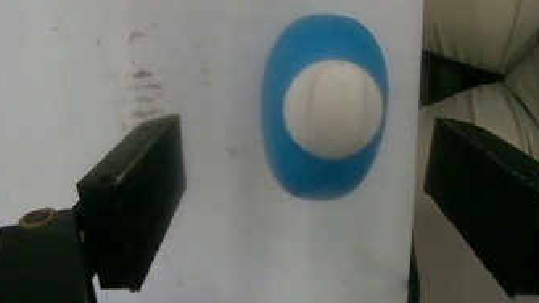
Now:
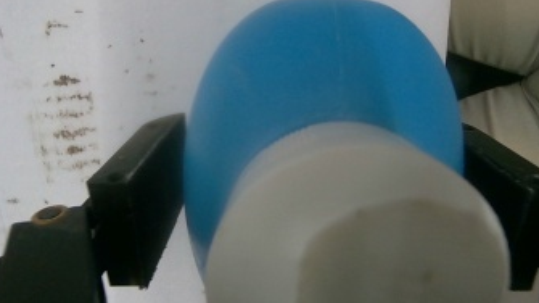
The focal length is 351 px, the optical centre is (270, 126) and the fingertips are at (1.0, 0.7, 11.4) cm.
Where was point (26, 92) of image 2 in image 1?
[113, 83]
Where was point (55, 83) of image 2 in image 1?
[134, 76]
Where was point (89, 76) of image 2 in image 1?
[159, 71]
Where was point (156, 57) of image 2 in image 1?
[208, 57]
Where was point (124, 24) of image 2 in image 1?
[186, 34]
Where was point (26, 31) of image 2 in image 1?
[116, 39]
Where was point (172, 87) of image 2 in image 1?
[220, 79]
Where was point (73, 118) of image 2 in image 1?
[146, 102]
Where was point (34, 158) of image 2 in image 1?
[116, 132]
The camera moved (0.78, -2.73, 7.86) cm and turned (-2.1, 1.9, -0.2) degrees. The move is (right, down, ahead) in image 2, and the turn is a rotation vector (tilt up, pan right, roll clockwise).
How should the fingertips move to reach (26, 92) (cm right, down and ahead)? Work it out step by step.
Same point in image 1: (113, 83)
Lens distortion: small
With the camera's turn undone = (113, 83) rotated by (2.1, -1.9, 0.2) degrees = (98, 69)
Parallax in x = 98 - 26 = 72 px
Pixels from centre = 98 - 270 = -172 px
Depth = (focal length × move right - pixels from centre × move ahead) / parallax = (351 × 0.78 - (-172) × 7.86) / 72 = (273.78 - (-1351.92)) / 72 = 1625.7 / 72 = 22.6 cm
Right of the camera ≈ -16.0 cm
Down from the camera ≈ -2.2 cm
From the fingertips = (right, down, depth) - fingertips = (-16.0, -2.2, 22.6) - (1.0, 0.7, 11.4) = (-17.0, -2.9, 11.2) cm
Between the fingers? no
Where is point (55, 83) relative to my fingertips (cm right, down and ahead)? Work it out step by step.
Same point in image 1: (134, 76)
Lens distortion: small
With the camera's turn undone = (134, 76) rotated by (2.1, -1.9, 0.2) degrees = (120, 62)
Parallax in x = 120 - 55 = 65 px
Pixels from centre = 120 - 270 = -150 px
Depth = (focal length × move right - pixels from centre × move ahead) / parallax = (351 × 0.78 - (-150) × 7.86) / 65 = (273.78 - (-1179)) / 65 = 1452.78 / 65 = 22.4 cm
Right of the camera ≈ -13.9 cm
Down from the camera ≈ -2.8 cm
From the fingertips = (right, down, depth) - fingertips = (-13.9, -2.8, 22.4) - (1.0, 0.7, 11.4) = (-14.9, -3.5, 11.0) cm
Between the fingers? no
